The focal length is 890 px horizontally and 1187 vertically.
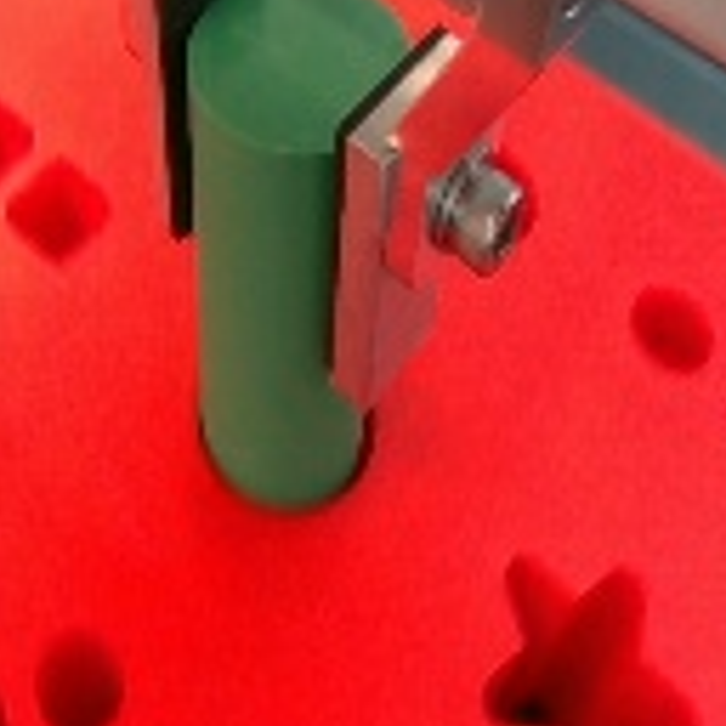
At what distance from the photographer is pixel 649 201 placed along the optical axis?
22.2 cm

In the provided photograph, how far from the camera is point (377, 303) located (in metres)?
0.125

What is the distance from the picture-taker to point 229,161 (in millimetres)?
122

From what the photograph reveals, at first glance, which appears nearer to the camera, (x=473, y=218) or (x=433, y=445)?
(x=473, y=218)

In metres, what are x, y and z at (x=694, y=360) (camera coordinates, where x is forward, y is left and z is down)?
(0.208, -0.073, 0.000)

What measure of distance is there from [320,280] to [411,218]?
2.2cm

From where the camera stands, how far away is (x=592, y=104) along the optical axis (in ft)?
0.771

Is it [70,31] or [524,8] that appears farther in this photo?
[70,31]

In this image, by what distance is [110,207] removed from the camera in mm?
191

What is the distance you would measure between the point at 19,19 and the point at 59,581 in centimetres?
11.8

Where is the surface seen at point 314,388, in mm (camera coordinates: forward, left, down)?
(147, 8, 3)

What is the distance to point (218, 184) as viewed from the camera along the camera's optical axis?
12.6 centimetres

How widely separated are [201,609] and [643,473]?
9.0 cm

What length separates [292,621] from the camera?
153 millimetres

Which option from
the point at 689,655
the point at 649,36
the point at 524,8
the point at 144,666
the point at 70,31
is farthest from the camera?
the point at 649,36

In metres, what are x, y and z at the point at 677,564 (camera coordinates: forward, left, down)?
(0.174, -0.059, 0.029)

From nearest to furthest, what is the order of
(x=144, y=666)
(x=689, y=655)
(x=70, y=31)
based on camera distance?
(x=144, y=666), (x=689, y=655), (x=70, y=31)

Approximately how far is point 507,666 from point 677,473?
5.0 cm

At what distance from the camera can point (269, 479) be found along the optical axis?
0.518 ft

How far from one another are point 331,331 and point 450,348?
5.3cm

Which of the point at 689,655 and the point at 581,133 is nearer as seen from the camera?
the point at 689,655

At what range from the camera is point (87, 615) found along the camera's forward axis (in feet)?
0.479
